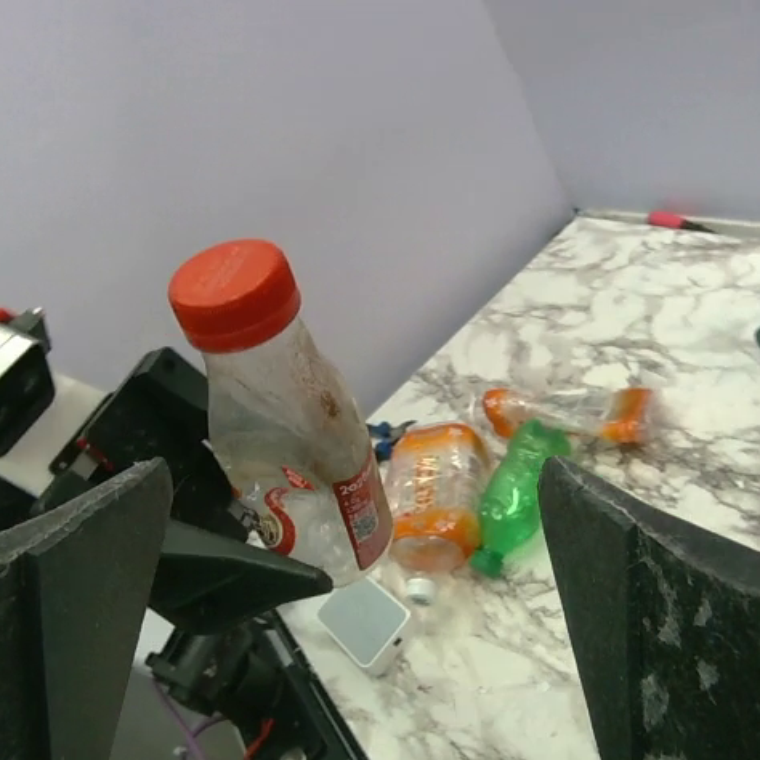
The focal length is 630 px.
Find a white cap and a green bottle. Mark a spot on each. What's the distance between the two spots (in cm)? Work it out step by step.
White cap: at (420, 586), depth ≈ 58.8 cm
Green bottle: at (509, 509), depth ≈ 60.2 cm
Offset across the image ≈ 11.0 cm
Depth offset = 60.2 − 58.8 = 1.4 cm
Total distance = √(offset across the image² + depth offset²) = √(11.0² + 1.4²) = 11.1 cm
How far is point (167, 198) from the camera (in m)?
0.717
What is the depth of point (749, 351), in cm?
63.6
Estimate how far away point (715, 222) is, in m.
0.800
